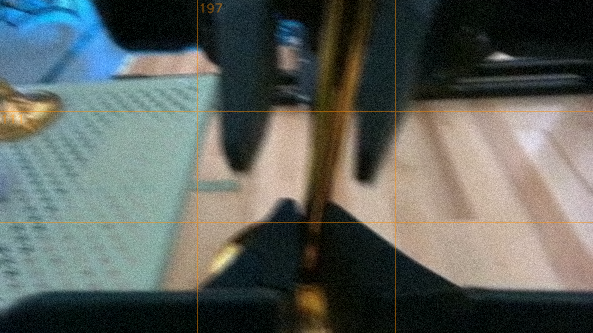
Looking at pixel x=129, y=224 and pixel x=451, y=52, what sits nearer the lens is pixel x=451, y=52.
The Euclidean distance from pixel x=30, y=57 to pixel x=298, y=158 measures 331.6 centimeters.
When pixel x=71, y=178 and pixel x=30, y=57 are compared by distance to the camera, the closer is pixel x=71, y=178.
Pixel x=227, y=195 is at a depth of 45.1 centimeters.
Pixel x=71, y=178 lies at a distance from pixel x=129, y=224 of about 7.5 centimeters.
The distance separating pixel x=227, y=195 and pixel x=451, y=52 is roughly 35.7 centimeters.
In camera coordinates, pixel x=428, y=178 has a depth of 45.3 centimeters.
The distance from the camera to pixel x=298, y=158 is 49.2 centimeters.
